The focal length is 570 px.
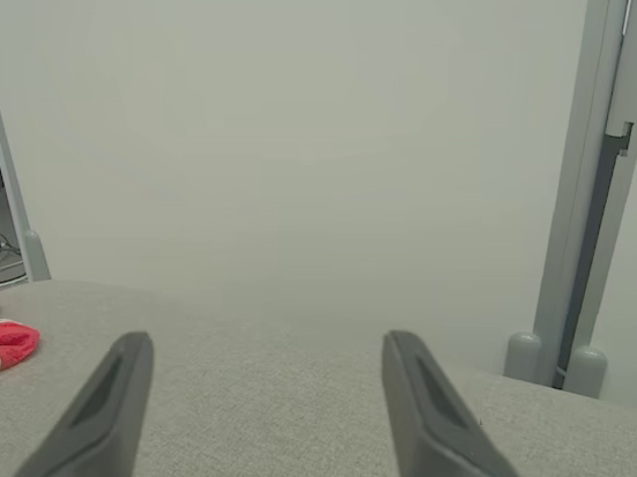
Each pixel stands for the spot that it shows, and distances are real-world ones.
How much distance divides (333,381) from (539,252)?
383 mm

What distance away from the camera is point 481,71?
0.672 metres

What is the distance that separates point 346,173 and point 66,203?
0.611m

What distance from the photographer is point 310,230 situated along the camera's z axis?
0.846m

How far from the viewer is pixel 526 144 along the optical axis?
0.676 metres

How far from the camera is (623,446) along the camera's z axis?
1.220ft

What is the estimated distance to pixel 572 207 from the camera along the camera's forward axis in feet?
2.231

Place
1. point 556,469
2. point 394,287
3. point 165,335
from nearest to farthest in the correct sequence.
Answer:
point 556,469 < point 165,335 < point 394,287

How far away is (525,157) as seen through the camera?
2.236 ft

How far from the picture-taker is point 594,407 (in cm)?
42.4

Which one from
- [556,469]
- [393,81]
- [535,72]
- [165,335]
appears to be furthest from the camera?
[393,81]

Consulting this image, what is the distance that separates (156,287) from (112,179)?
211mm

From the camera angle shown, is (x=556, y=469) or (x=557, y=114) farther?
(x=557, y=114)

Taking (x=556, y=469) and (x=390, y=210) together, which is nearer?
(x=556, y=469)

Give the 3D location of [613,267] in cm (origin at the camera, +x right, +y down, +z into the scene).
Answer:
(32.8, 3.5, 67.5)

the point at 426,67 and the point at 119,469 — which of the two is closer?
the point at 119,469

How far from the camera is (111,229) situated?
105.4cm

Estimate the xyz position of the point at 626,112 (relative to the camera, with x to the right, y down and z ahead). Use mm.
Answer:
(308, -125, 624)

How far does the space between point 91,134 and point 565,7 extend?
2.447 ft

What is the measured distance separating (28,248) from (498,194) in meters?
0.955

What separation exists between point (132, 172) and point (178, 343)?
0.571 m

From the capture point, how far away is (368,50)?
72.2 cm

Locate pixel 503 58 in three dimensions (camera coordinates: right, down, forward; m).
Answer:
(0.196, -0.192, 0.659)
